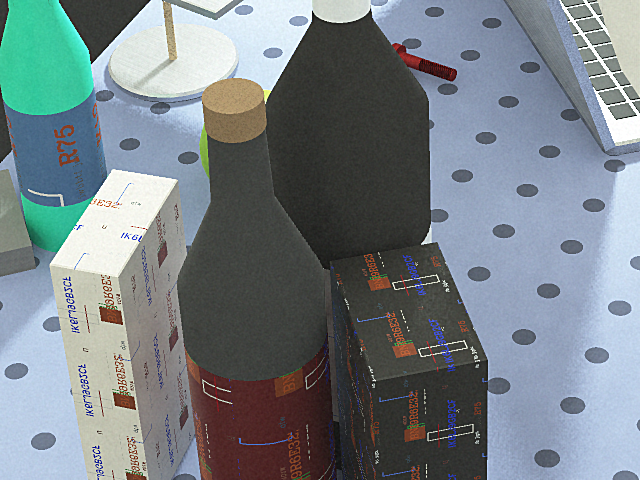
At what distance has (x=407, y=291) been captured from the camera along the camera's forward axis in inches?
39.49

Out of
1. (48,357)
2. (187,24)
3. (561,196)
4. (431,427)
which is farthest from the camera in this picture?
(187,24)

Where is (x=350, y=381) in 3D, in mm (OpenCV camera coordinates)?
(16, 75, 1027)

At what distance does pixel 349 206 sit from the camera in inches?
39.98

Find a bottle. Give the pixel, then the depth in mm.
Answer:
(253, 313), 963 mm

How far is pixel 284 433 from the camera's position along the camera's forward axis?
3.329 ft

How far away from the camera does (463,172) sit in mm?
1362

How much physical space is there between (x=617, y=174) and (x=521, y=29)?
7.75 inches

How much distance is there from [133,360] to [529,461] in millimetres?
251

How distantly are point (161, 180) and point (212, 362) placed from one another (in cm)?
13.2

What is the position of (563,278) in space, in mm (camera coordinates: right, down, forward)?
(160, 25, 1268)

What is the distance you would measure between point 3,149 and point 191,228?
59.17 inches

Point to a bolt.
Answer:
(425,64)

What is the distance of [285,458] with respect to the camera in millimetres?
1026

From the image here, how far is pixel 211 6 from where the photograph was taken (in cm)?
131.2

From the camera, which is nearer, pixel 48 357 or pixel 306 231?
pixel 306 231

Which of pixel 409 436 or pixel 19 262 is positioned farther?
pixel 19 262

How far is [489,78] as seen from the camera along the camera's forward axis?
1451 millimetres

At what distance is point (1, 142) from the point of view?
279.4 centimetres
